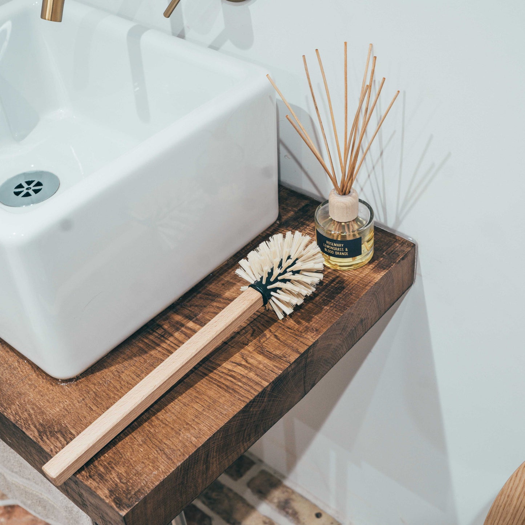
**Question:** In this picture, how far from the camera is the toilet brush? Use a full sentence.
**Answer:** The toilet brush sits 38.5 in from the camera.

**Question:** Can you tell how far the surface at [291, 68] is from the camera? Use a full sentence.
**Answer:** The distance between the lens and the surface at [291, 68] is 42.0 in.

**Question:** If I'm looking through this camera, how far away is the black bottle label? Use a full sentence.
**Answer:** From the lens, the black bottle label is about 40.2 in away.

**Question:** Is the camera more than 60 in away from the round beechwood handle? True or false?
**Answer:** False

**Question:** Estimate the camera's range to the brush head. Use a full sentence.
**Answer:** From the viewpoint of this photo, the brush head is 38.7 in away.

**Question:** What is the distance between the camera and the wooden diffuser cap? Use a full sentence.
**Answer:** The distance from the camera to the wooden diffuser cap comes out to 39.8 in.

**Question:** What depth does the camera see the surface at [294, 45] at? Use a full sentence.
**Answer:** From the lens, the surface at [294, 45] is about 41.2 in away.

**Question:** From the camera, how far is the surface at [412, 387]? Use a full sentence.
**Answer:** The surface at [412, 387] is at a depth of 49.3 in.

